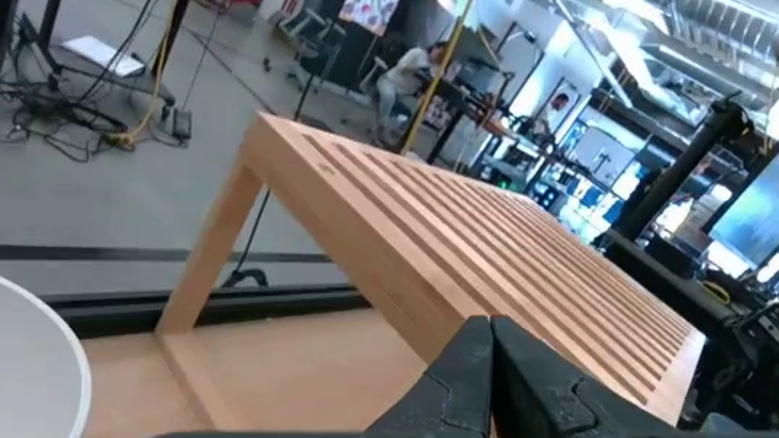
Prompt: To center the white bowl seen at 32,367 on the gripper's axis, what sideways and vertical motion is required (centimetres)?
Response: The in-plane displacement from the gripper axis to the white bowl seen at 32,367 amounts to 17.9 centimeters left and 5.2 centimeters down.

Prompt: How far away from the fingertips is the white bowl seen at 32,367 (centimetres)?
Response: About 19.8 centimeters from the white bowl seen at 32,367.

